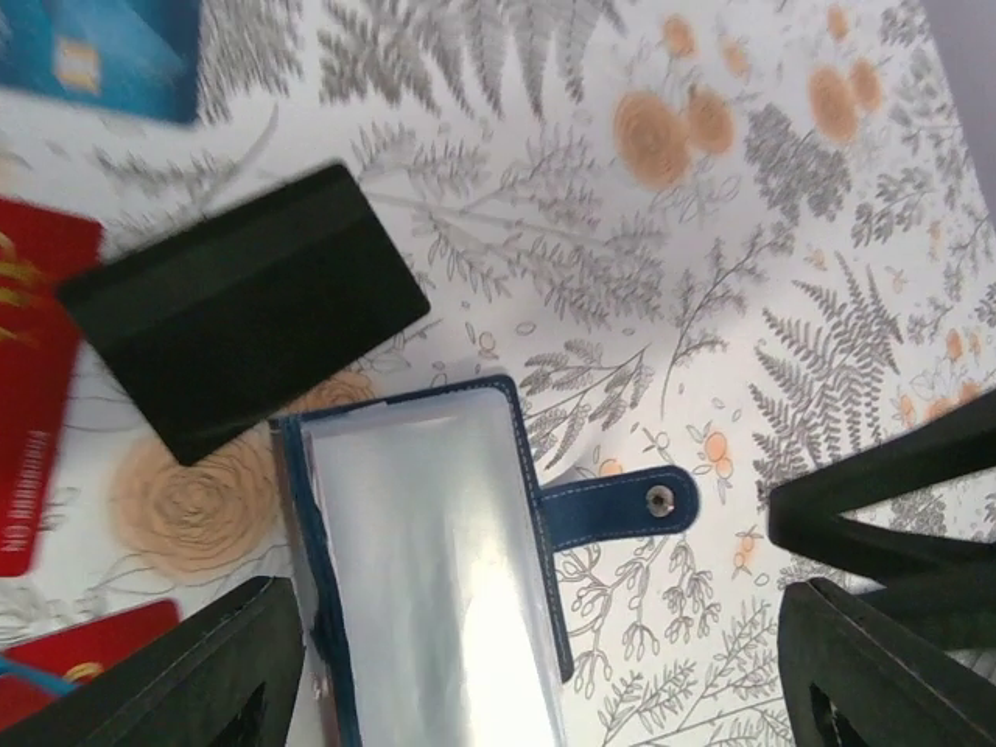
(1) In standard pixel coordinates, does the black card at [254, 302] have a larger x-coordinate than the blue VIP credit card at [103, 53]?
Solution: yes
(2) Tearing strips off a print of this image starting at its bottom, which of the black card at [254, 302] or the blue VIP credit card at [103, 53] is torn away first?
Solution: the black card
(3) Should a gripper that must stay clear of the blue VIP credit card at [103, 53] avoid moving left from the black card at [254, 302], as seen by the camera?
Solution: yes
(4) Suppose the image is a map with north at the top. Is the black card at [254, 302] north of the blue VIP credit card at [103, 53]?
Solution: no
